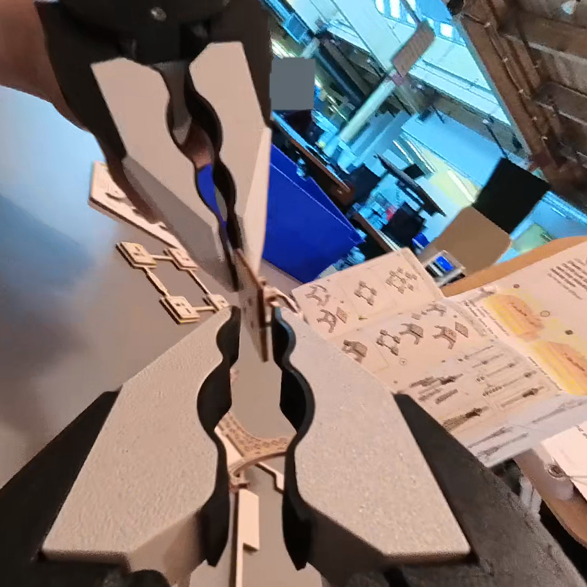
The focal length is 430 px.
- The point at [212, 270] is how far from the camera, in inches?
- 6.7in
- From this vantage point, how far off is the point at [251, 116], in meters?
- 0.186m
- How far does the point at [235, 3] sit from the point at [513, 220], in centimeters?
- 200.5cm
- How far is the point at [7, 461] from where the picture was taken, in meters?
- 0.147m
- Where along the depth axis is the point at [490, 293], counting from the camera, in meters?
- 0.535m
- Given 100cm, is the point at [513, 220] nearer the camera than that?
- No
